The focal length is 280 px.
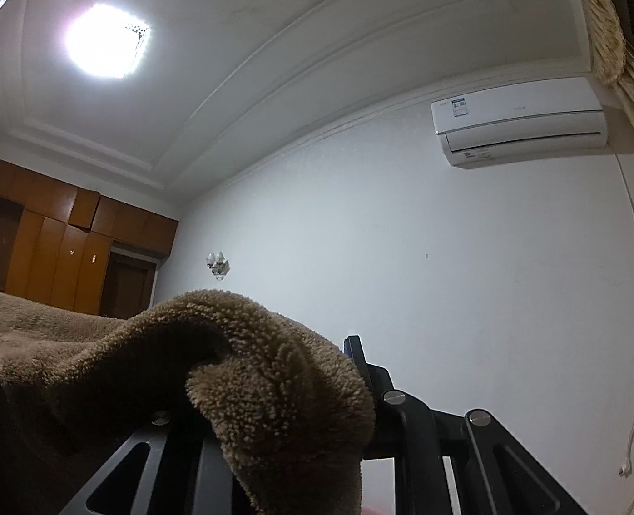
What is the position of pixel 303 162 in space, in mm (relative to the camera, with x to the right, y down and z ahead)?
(-106, -740, 2110)

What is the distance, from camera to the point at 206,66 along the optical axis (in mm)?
1581

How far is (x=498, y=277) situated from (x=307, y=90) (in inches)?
67.71

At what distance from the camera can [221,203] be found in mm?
2919

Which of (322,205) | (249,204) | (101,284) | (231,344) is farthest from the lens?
(101,284)

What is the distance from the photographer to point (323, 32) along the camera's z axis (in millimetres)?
1306

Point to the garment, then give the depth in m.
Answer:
[274,388], 0.058 m

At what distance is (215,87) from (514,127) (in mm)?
2019

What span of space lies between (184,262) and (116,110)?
198.9cm

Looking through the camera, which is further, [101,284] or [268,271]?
[101,284]

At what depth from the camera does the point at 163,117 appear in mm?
2094

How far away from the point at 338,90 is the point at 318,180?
0.687 m

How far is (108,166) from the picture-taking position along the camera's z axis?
2682 mm

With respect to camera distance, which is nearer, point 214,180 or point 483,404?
point 483,404

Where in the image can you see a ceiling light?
(106, 40)

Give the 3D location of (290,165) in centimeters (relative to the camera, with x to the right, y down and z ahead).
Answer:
(-21.6, -75.8, 222.7)

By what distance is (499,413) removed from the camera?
0.794 metres

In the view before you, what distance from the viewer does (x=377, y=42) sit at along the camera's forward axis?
1.317 metres

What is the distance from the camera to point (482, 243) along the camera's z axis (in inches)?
42.29
